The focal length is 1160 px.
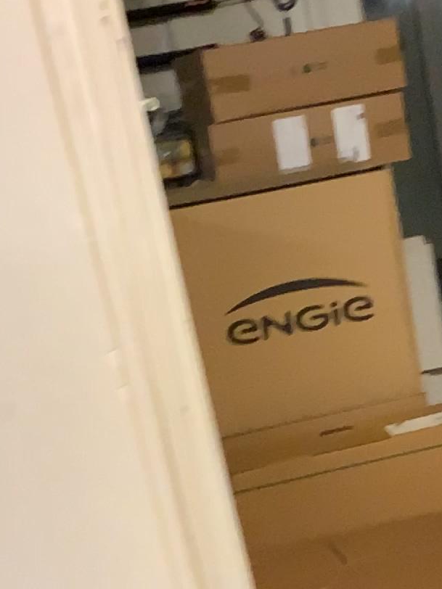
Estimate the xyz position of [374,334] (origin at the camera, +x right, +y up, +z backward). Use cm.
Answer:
(40, -10, -304)

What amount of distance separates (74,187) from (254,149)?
2.59 meters

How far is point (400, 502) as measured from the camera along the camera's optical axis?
2697mm

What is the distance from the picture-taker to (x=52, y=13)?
39.8 inches

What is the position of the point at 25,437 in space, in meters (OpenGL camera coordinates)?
(-0.17, -0.13, -1.05)

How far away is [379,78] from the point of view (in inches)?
145

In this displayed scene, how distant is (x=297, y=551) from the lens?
2.32 metres

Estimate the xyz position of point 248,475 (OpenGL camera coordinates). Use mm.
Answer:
(69, -448, -2876)

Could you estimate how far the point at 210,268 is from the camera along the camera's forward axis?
299 cm

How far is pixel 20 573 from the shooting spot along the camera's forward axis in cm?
109

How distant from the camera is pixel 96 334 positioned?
3.33 ft

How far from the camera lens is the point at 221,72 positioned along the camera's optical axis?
3.72 m

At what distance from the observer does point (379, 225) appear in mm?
3036
